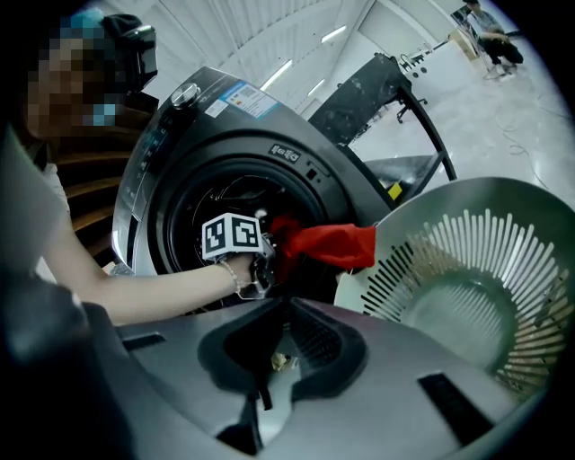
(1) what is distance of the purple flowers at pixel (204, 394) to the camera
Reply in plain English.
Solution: I can't spot any purple flowers.
